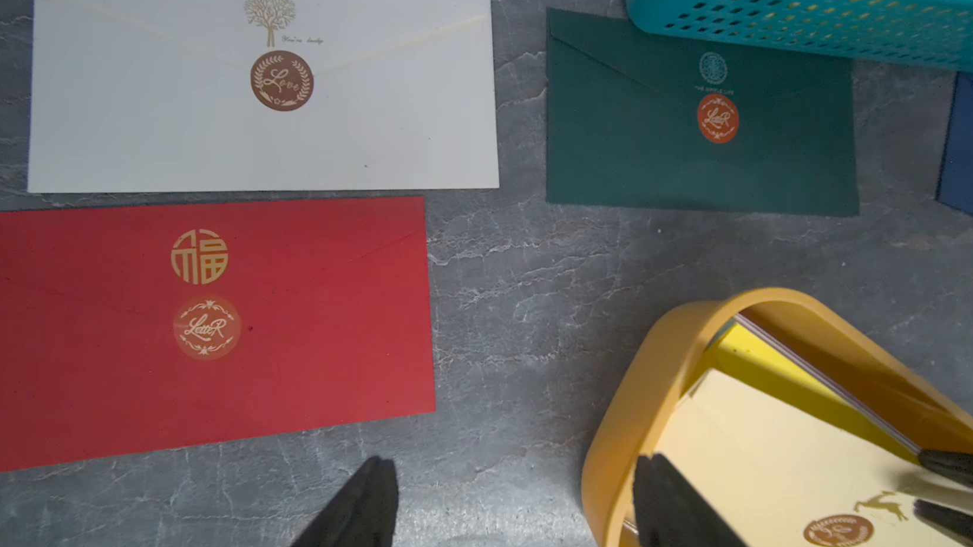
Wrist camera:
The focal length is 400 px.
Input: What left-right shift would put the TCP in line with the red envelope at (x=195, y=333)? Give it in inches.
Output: The left-right offset of the red envelope at (x=195, y=333) with respect to the end effector is 6.2 in left.
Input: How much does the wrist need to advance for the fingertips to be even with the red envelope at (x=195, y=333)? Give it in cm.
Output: Ignoring sideways offset, the red envelope at (x=195, y=333) is ahead of the fingertips along the approach axis by 9.4 cm.
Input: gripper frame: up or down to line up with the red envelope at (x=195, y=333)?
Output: For pointing at the red envelope at (x=195, y=333), the required vertical shift in the gripper's frame is down.
